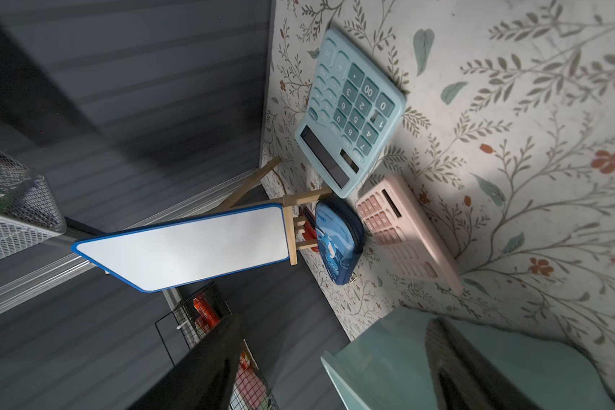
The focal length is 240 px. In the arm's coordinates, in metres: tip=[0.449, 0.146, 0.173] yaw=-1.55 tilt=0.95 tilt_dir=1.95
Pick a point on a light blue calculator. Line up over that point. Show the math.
Light blue calculator: at (354, 110)
Going straight down, the gripper lands at: (529, 164)
Gap right in the image ≈ -0.157 m
Gap up in the image ≈ -0.017 m (as if seen from straight overhead; perspective puts the point's pixel above the landing spot)
Image right, in the arm's axes = (cos(yaw), sin(yaw)) = (cos(-1.55), sin(-1.55)) = (0.021, -1.000)
Image up, in the arm's axes = (-sin(yaw), cos(yaw)) = (1.000, 0.021)
Move = gap right · image right + gap up · image up = -0.157 · (0.021, -1.000) + (-0.017) · (1.000, 0.021) = (-0.020, 0.157) m
New position = tip + move = (0.449, 0.146) + (-0.020, 0.157) = (0.429, 0.303) m
Distance to move = √((-0.020)² + 0.157²) = 0.158 m
Lined up to begin with (within 0.02 m)? 0.158 ≥ 0.02, so no
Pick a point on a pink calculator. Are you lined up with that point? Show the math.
Pink calculator: at (391, 212)
Going straight down, the gripper lands at: (529, 164)
Gap right in the image ≈ -0.085 m
Gap up in the image ≈ -0.104 m
Image right, in the arm's axes = (cos(yaw), sin(yaw)) = (cos(-1.55), sin(-1.55)) = (0.021, -1.000)
Image up, in the arm's axes = (-sin(yaw), cos(yaw)) = (1.000, 0.021)
Move = gap right · image right + gap up · image up = -0.085 · (0.021, -1.000) + (-0.104) · (1.000, 0.021) = (-0.106, 0.083) m
New position = tip + move = (0.449, 0.146) + (-0.106, 0.083) = (0.343, 0.229) m
Distance to move = √((-0.106)² + 0.083²) = 0.135 m
Lined up (within 0.02 m)? 0.135 ≥ 0.02, so no
